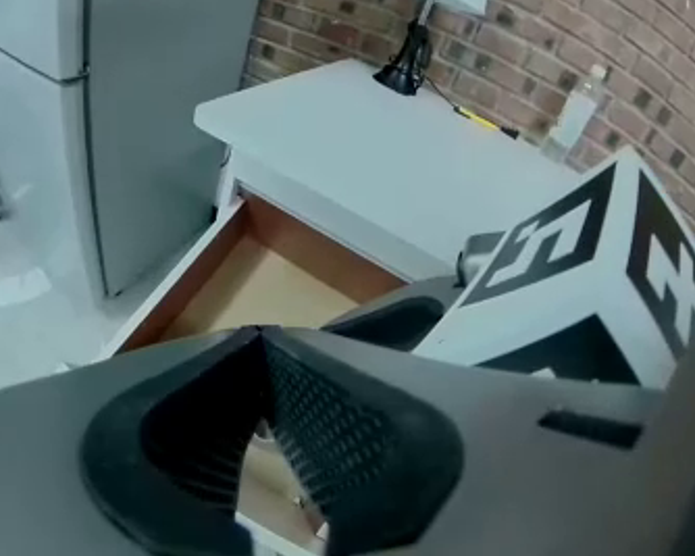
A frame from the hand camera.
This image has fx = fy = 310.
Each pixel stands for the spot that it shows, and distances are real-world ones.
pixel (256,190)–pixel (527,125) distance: 67.6 cm
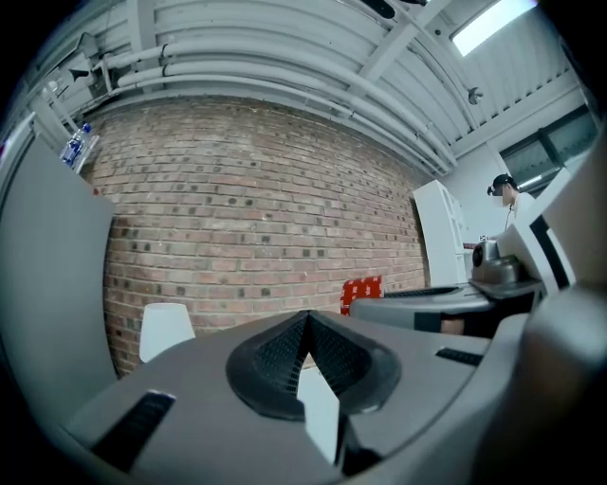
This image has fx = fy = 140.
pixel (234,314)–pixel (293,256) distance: 36.8 cm
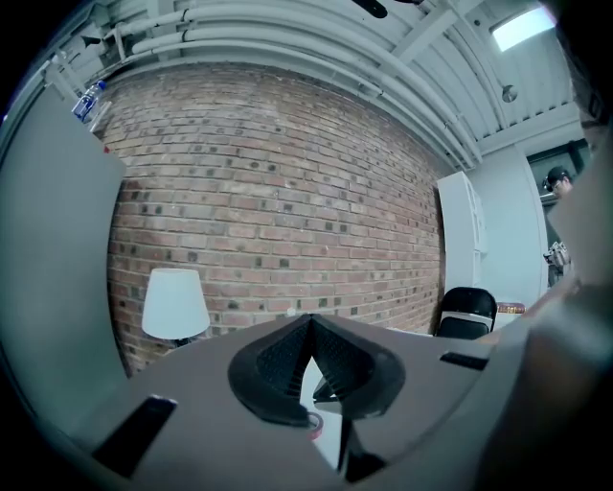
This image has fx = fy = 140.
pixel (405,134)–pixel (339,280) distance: 147.7 cm
